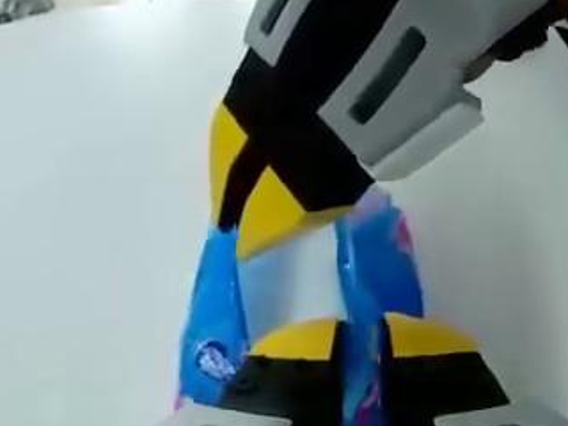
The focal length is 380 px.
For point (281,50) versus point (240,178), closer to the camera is point (281,50).
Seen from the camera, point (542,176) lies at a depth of 22.5 cm.
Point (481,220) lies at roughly 21.3 cm from the camera.
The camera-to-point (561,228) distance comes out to 20.0 cm.
